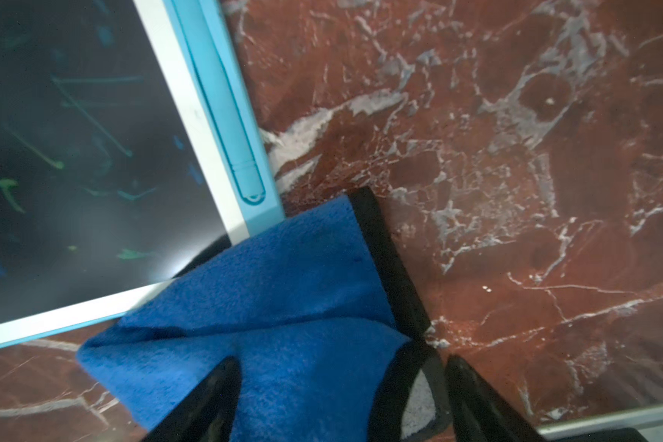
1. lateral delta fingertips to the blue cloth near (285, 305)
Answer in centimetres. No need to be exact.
About 2 cm to the left, I think.
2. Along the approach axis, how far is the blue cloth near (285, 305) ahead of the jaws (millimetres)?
Roughly 16 mm ahead of the tips.
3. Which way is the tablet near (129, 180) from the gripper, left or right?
My answer: left.
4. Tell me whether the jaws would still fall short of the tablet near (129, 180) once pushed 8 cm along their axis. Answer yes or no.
no
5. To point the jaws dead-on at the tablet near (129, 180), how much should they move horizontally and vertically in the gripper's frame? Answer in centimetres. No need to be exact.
Move 8 cm to the left and 6 cm up.
